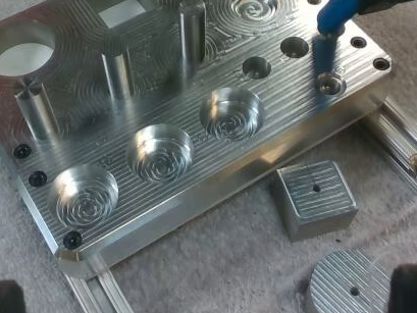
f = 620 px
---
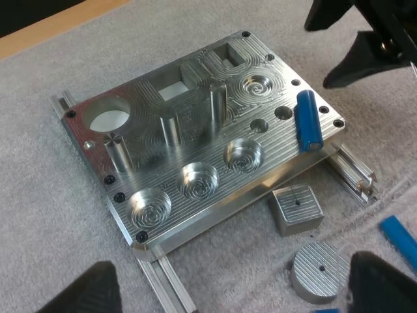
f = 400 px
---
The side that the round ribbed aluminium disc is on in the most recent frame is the right.
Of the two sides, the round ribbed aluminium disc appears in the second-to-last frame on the right.
